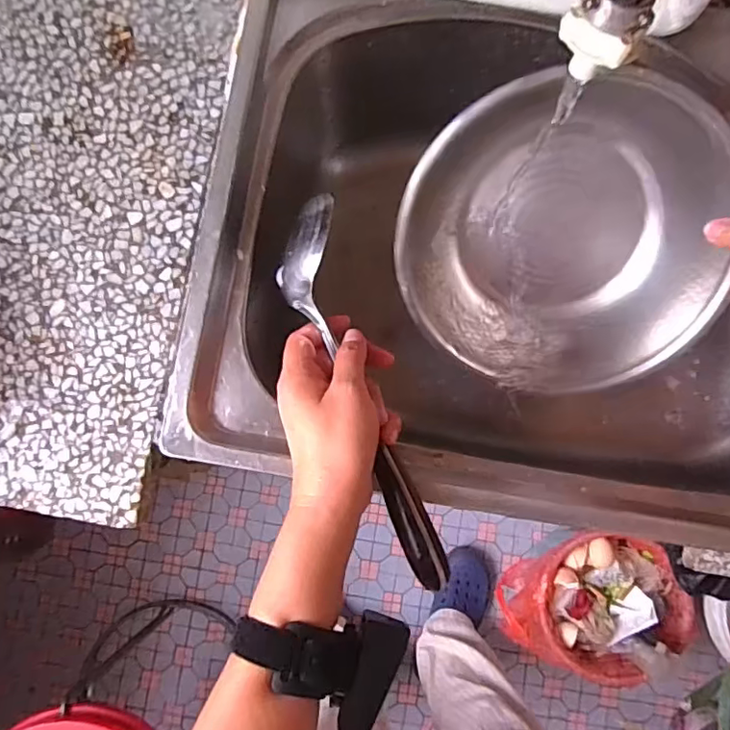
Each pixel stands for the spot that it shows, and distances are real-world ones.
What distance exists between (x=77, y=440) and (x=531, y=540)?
3.275 ft

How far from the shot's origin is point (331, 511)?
324 mm

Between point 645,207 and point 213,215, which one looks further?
point 645,207

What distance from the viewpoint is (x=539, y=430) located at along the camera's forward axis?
0.614 metres

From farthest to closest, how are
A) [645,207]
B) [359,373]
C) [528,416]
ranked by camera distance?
1. [528,416]
2. [645,207]
3. [359,373]

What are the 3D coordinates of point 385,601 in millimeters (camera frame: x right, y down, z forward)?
(43, 499, 1149)

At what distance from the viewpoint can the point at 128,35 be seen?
17.65 inches

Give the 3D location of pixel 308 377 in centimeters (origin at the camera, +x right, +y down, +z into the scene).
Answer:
(-3.7, 0.9, 36.6)

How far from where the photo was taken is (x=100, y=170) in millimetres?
435

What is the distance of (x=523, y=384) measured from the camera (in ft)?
1.640

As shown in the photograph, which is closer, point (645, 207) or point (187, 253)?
point (187, 253)

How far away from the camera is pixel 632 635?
917mm

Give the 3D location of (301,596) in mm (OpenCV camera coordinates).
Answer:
(-36, 131, 307)

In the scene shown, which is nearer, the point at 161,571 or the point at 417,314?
the point at 417,314

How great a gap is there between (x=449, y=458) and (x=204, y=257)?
9.50 inches

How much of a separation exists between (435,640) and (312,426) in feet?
2.813

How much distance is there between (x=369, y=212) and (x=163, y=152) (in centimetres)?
22.5

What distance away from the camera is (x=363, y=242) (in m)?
0.604

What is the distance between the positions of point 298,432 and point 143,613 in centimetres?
101.6

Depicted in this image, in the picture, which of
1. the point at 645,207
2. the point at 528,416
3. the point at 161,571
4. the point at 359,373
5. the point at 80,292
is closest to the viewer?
the point at 359,373

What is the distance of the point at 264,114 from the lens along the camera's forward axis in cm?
44.6

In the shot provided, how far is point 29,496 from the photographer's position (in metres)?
0.408

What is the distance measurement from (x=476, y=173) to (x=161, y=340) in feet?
0.978
